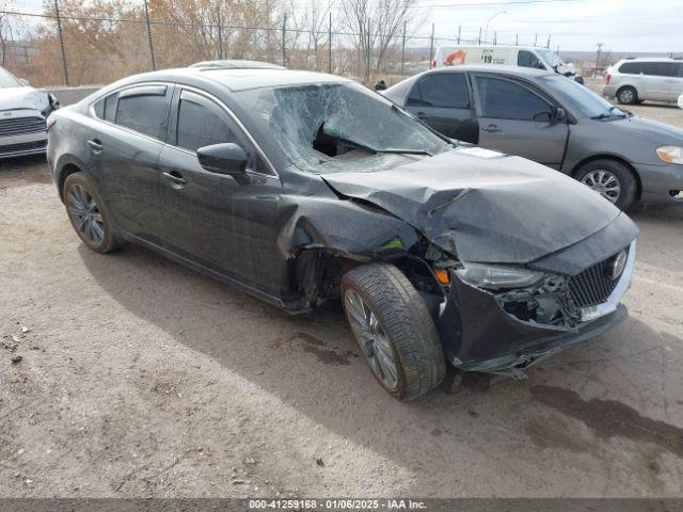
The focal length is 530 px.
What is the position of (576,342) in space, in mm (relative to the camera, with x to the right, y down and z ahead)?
(1199, 443, 2717)

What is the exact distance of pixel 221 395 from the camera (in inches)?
118

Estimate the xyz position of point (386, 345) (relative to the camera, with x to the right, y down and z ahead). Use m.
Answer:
(0.24, 0.47, 2.84)

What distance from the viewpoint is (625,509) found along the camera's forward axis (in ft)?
7.45

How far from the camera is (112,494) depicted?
2.36m

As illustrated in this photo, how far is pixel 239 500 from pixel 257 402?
0.67 m

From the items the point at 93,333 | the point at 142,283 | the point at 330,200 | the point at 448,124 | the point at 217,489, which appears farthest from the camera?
the point at 448,124

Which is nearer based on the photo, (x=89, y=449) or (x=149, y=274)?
(x=89, y=449)

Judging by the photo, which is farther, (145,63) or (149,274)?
(145,63)

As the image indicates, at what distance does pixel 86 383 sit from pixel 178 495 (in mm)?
1108

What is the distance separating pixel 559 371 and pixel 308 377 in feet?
4.93

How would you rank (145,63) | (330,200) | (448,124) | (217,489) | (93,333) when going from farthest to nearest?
(145,63) > (448,124) > (93,333) > (330,200) > (217,489)

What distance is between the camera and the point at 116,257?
15.8 ft

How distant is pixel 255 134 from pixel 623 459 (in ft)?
8.79

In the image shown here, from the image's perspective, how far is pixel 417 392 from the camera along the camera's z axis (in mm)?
2746

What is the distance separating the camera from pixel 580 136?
19.9 feet

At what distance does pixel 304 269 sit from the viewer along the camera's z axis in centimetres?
322

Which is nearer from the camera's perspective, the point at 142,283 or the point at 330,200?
the point at 330,200

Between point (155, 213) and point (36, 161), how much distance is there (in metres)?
6.07

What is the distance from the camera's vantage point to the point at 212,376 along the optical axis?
317cm

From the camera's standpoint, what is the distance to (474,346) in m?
2.57

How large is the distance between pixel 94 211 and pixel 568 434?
410cm

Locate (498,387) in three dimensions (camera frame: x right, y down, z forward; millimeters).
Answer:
(903, 756, 3059)
